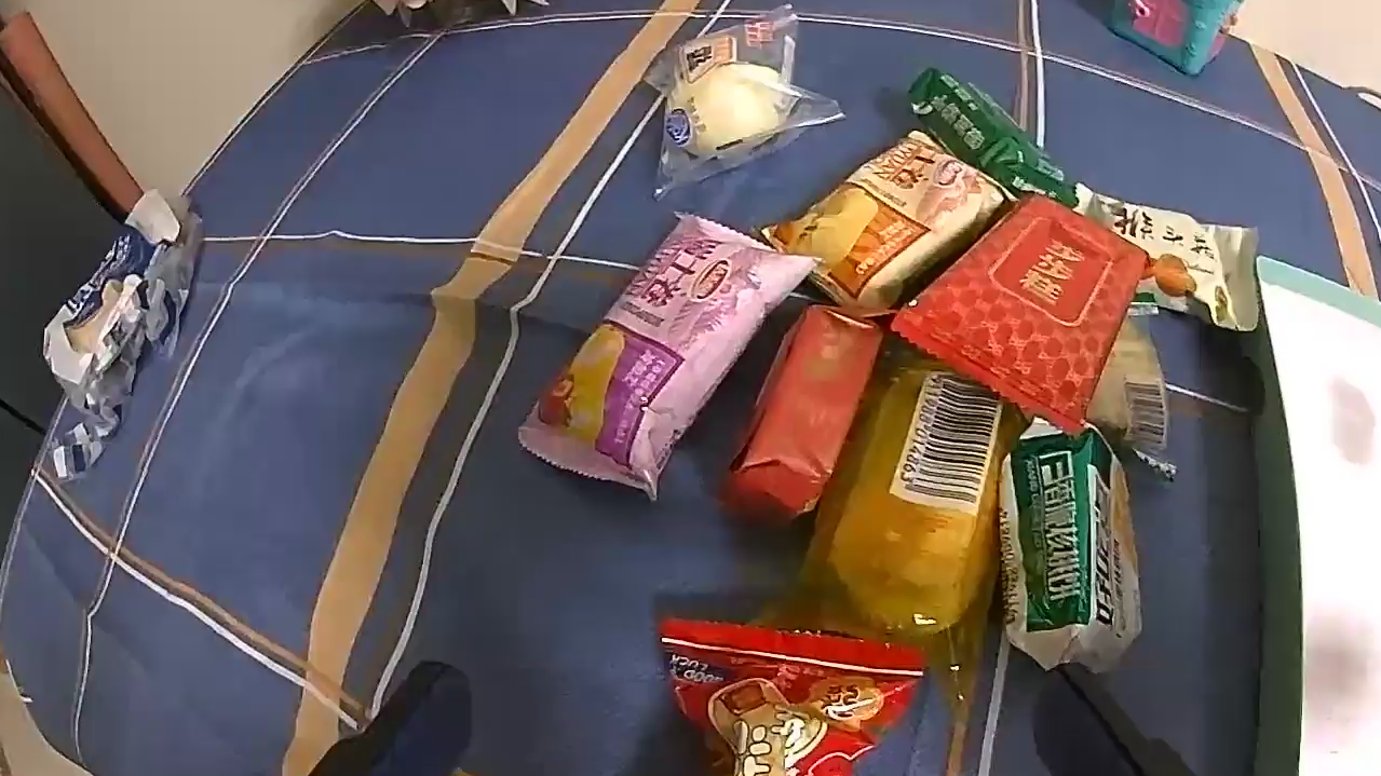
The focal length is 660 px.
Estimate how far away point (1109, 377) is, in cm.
20.2
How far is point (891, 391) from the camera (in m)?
0.188
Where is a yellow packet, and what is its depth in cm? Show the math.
Pixel: (915, 514)
Opposite edges: (838, 468), (993, 530)
Size in pixels = sqrt((993 - 838)**2 + (530 - 468)**2) = 167 px
True size ~ 4.5 cm
Distance = focal length * true size / size in pixels = 660 * 4.5 / 167 = 17.8 cm
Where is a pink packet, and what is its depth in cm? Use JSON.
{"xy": [661, 357], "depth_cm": 20.0}
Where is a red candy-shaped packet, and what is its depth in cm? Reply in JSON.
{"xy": [769, 773], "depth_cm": 14.2}
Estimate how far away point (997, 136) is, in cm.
23.1
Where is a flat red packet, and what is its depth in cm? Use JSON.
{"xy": [1023, 309], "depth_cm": 17.9}
